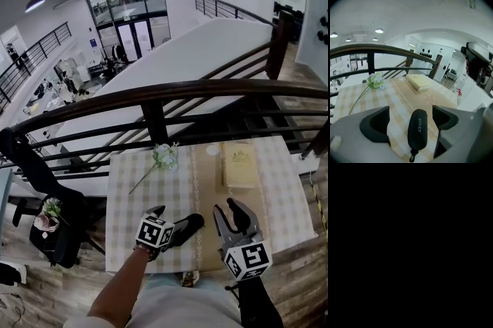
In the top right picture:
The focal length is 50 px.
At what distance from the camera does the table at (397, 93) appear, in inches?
approx. 12.0 inches
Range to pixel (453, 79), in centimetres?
approx. 435.1 centimetres
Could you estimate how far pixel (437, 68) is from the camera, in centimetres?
approx. 145.6 centimetres
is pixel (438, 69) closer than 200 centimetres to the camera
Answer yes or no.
no
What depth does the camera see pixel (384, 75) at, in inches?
approx. 75.4 inches
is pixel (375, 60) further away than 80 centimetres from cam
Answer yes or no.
yes
